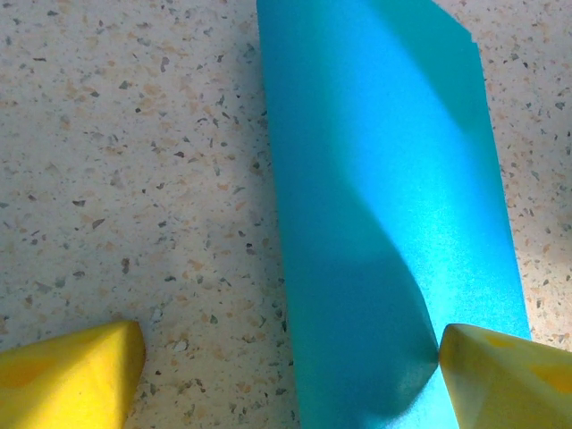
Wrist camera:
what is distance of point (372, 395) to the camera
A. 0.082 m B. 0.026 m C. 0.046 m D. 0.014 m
A.
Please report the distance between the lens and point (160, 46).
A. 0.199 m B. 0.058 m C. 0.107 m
C.
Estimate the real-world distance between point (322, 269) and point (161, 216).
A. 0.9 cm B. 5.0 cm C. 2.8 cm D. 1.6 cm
B.
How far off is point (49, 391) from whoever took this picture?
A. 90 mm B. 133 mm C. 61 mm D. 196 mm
C.
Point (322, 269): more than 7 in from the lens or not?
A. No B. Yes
A.
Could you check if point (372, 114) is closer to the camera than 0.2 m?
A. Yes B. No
A.
